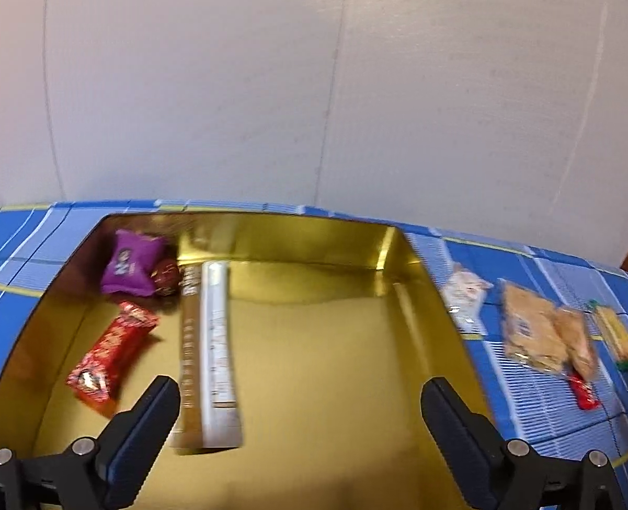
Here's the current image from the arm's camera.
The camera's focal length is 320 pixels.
### Can you tell me whether pixel (272, 452) or pixel (437, 71) is closer to the camera?
Pixel (272, 452)

### how far away is pixel (338, 132) from the camera in this shot
About 372 millimeters

### At what distance from the camera does pixel (46, 255) appear?
About 266 millimeters

### How far back from the lens is pixel (512, 219)?
About 447 millimeters

### I'd like the distance from the camera to pixel (91, 302).
About 224 millimeters

### What's the distance from my viewpoint to pixel (262, 61)?
About 315 millimeters

